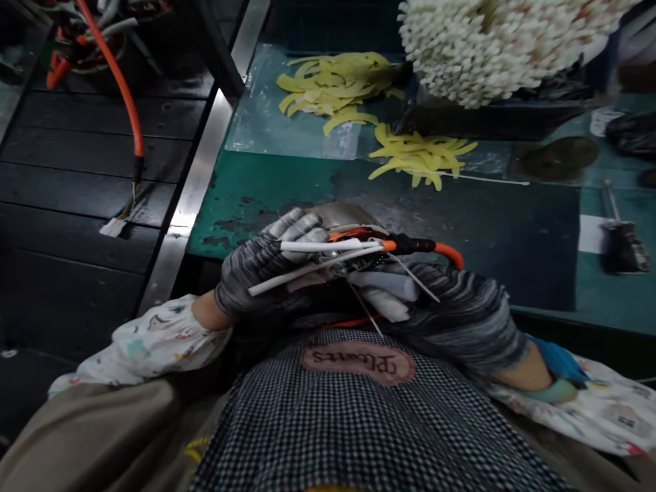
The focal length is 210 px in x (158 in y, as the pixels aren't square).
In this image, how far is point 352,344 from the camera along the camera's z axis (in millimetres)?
290

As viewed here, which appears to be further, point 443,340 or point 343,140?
point 343,140

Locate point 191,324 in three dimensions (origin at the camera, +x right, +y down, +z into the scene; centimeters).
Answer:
(-15.0, 11.6, 21.2)

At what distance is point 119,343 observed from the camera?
19.7 cm

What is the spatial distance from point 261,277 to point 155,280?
0.836ft

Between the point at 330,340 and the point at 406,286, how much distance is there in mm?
180

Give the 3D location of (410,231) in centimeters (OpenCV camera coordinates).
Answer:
(10.9, -2.6, 32.0)

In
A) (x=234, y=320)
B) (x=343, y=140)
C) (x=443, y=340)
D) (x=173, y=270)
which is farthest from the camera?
(x=343, y=140)

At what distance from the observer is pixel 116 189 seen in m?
0.311

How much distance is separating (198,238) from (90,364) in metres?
0.235

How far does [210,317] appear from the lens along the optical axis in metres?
0.212

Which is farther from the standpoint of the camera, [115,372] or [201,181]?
[201,181]

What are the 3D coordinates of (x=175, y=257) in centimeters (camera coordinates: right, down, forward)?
(-23.9, 2.4, 29.8)

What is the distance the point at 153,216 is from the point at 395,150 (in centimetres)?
39.6

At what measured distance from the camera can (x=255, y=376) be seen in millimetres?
210

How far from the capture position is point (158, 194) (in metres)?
0.309

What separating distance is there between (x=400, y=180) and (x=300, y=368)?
33.9cm

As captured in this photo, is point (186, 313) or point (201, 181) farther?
point (201, 181)

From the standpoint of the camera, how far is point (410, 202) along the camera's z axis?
1.067ft

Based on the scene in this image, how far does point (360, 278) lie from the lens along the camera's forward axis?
8.71 inches

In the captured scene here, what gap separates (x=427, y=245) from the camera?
0.185 metres

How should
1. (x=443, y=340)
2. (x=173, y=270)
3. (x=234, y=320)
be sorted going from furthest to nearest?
(x=173, y=270) → (x=234, y=320) → (x=443, y=340)

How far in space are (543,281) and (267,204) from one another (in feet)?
1.255
